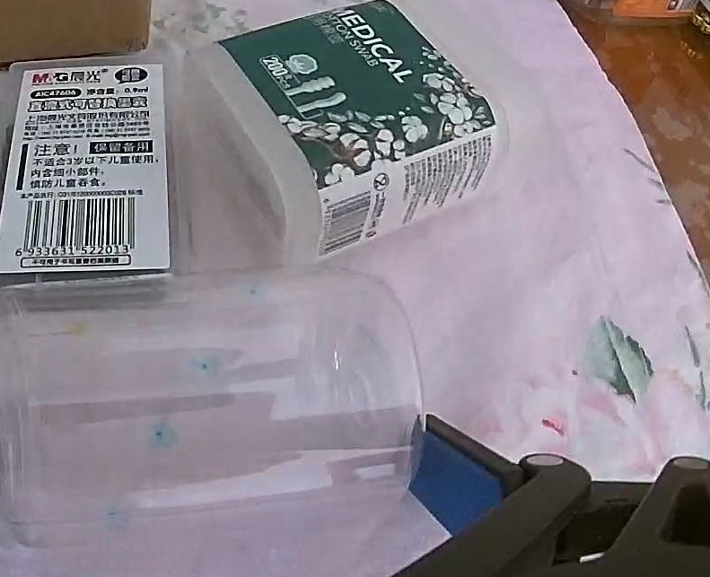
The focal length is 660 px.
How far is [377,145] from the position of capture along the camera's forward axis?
152mm

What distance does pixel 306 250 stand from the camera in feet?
0.521

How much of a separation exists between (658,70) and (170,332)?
26.7 cm

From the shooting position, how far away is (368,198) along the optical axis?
156 mm

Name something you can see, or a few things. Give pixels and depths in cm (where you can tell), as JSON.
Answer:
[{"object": "clear empty plastic jar", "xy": [157, 409]}, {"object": "cotton swab box", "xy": [354, 123], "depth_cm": 15.3}, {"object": "pencil-lead pack", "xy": [85, 166], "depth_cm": 16.7}]

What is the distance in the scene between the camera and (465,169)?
170 mm

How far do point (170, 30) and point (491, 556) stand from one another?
205mm

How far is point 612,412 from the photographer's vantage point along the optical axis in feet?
0.583

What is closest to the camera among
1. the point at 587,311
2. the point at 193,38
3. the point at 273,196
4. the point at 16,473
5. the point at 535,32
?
the point at 16,473

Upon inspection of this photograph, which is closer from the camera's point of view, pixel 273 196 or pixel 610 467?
pixel 273 196

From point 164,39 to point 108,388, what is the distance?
150 millimetres

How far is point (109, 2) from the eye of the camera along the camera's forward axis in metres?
0.179

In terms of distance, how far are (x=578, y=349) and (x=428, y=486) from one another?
8.3cm

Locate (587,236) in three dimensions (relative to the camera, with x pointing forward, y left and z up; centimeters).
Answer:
(20.9, -7.7, 1.6)

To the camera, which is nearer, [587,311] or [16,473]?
[16,473]

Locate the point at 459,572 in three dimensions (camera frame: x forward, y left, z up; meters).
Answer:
(0.068, -0.013, -0.030)

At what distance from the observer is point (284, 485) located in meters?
0.117

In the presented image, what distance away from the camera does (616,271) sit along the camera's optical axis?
205 millimetres
